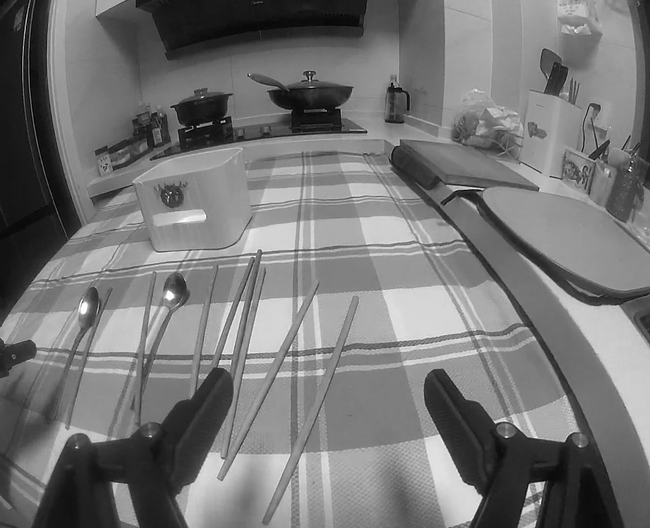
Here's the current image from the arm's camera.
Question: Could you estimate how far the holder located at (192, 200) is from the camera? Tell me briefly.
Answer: Depth: 36.0 centimetres.

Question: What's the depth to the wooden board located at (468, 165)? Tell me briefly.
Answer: About 49.5 centimetres.

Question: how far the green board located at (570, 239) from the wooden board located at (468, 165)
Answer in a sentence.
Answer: That's roughly 27.5 centimetres.

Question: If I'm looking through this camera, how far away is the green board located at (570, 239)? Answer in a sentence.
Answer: The green board located at (570, 239) sits about 27.5 centimetres away.

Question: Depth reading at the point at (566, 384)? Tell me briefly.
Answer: About 18.7 centimetres from the camera.

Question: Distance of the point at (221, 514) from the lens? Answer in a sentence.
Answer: It's roughly 12.7 centimetres from the lens.

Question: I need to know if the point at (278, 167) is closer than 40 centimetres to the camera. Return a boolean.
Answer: false

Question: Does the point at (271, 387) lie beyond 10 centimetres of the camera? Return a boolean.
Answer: true

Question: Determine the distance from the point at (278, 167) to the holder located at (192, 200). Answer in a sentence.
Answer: It comes to 41.2 centimetres.

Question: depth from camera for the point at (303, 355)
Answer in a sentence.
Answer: I'd say 24.8 centimetres.

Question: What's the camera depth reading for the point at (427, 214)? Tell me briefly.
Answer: 47.9 centimetres, roughly.

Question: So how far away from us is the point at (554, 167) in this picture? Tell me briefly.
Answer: Around 58.6 centimetres.

